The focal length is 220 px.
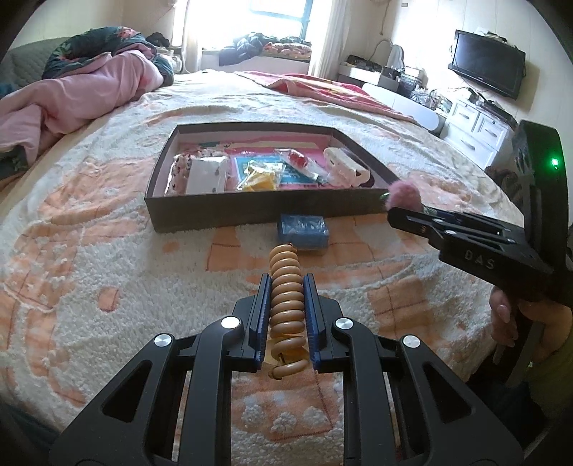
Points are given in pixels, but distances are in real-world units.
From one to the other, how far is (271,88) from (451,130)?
1455mm

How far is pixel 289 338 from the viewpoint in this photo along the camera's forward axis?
0.293ft

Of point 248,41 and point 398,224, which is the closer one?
point 398,224

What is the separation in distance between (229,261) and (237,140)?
265mm

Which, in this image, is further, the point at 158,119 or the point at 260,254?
the point at 158,119

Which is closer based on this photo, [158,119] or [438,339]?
[438,339]

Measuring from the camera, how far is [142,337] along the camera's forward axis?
11.3 cm

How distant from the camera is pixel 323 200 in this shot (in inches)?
8.67

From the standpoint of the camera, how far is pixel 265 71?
2.27 meters

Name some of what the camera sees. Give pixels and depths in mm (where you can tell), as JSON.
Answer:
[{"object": "dark tray", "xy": [251, 212], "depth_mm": 204}, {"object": "blue box", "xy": [303, 231], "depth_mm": 186}, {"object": "tan spiral hair tie", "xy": [285, 283]}]

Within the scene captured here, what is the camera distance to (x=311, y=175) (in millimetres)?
287

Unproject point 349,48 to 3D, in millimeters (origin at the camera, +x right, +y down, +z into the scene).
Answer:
(883, -2489, 2206)

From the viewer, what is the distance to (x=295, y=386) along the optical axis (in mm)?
117

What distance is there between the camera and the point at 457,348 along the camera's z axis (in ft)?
0.45

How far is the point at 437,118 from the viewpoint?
1328 mm

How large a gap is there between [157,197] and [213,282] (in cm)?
8.6

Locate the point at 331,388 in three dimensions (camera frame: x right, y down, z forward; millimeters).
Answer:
(31, 107, 117)

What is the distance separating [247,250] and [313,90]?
2.674 feet
